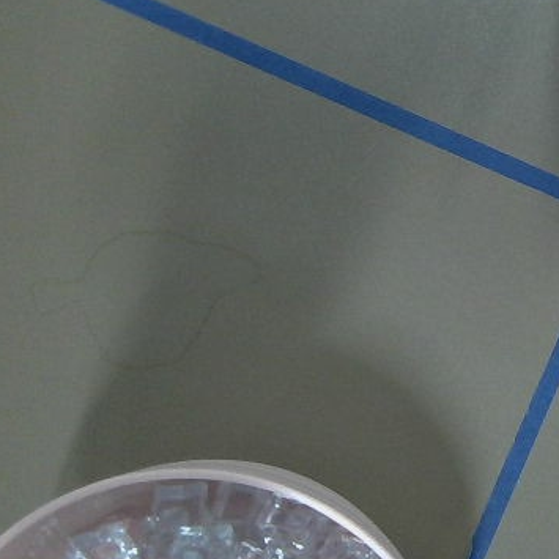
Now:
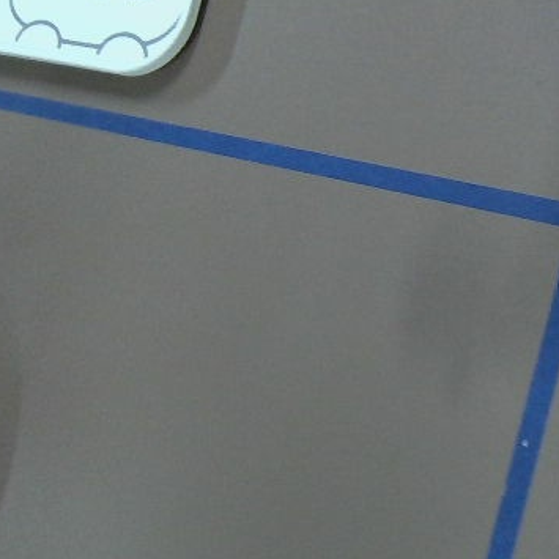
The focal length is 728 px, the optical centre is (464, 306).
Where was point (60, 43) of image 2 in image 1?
out of view
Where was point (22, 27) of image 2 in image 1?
out of view
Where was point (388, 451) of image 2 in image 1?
out of view
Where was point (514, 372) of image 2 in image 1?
out of view
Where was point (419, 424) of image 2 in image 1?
out of view
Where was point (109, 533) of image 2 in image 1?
out of view
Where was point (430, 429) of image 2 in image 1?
out of view
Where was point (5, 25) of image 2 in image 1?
out of view
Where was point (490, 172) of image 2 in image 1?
out of view
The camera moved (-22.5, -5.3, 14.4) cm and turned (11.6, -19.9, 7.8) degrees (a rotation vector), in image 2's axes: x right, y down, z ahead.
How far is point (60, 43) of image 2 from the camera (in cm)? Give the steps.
Match in image 1: out of view, so can't triangulate
Depth by eye ~ 37.2 cm
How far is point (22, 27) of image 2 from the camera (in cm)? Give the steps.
Match in image 1: out of view, so can't triangulate
Depth by eye ~ 38.1 cm
